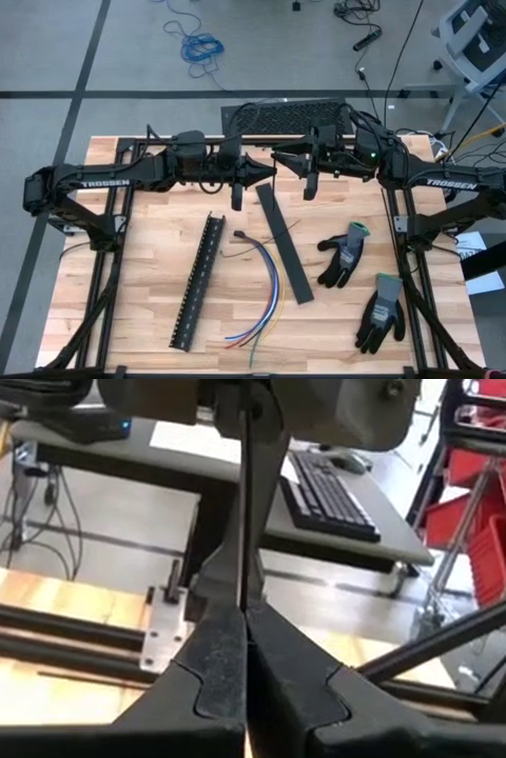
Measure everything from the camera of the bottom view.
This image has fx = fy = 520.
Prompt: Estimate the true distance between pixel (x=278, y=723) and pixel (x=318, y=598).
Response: It's about 2694 mm.

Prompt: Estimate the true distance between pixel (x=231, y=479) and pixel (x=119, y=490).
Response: It's about 2562 mm.

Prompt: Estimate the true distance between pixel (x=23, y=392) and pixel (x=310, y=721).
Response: It's about 142 mm.

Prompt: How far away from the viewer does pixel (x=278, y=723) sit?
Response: Estimated at 78 mm.

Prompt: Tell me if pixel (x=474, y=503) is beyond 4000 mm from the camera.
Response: No.

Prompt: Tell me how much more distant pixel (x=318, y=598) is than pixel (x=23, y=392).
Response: Approximately 2592 mm.

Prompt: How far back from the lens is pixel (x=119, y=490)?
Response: Pixel (x=119, y=490) sits about 3300 mm away.

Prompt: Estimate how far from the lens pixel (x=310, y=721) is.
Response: 65 mm from the camera.

